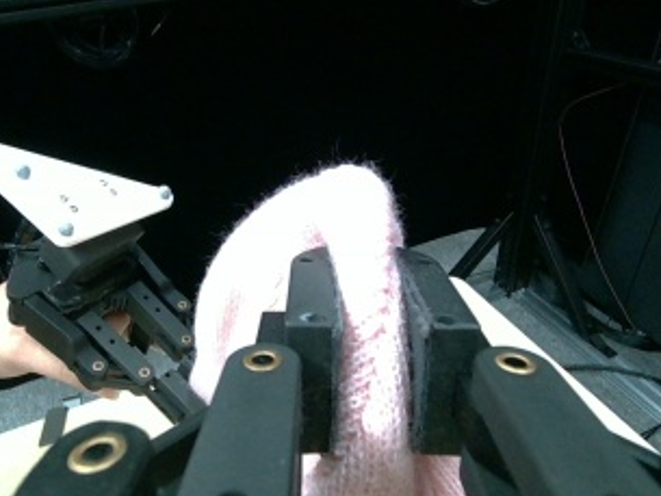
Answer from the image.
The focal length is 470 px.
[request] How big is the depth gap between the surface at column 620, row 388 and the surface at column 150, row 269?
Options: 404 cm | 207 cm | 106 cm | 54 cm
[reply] 106 cm
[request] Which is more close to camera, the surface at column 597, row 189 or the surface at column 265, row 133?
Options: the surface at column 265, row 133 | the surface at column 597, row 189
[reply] the surface at column 265, row 133
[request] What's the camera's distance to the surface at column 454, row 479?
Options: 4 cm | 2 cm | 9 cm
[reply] 9 cm
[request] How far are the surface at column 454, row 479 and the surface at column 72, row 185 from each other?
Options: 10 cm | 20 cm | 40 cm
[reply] 20 cm
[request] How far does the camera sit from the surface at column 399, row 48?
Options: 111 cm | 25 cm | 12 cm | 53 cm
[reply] 111 cm
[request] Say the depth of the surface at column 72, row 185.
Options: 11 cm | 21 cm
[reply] 21 cm
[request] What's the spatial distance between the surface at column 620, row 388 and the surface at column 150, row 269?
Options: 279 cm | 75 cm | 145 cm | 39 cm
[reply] 145 cm
